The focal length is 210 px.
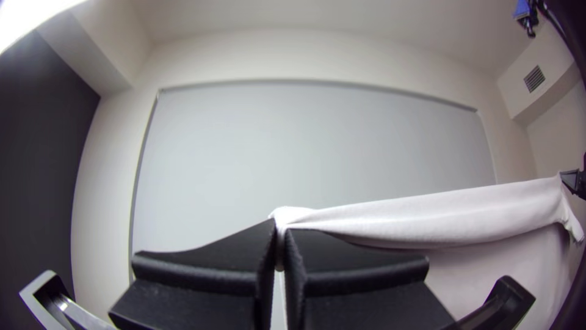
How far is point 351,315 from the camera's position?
3.2 centimetres

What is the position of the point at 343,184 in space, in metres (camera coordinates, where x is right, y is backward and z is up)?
(0.231, -0.738, -0.061)

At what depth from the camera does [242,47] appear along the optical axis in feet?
3.28

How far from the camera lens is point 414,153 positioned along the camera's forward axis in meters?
0.75

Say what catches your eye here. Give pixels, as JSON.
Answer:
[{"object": "t-shirt", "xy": [439, 217]}]

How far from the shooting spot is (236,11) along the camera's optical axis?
947 millimetres

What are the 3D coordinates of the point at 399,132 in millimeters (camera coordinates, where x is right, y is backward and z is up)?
(505, -782, 146)

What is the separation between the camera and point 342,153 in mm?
773

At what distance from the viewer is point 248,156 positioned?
79.6 centimetres

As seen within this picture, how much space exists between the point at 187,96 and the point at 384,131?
91.0 cm

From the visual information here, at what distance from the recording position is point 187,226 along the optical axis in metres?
0.73

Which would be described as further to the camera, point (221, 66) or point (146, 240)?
point (221, 66)

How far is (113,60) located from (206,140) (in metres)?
0.81

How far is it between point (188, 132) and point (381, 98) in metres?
0.86

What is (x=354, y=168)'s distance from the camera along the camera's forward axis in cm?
75.2

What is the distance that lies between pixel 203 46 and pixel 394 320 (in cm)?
134.1

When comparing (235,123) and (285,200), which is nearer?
(285,200)

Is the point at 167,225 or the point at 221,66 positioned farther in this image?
the point at 221,66
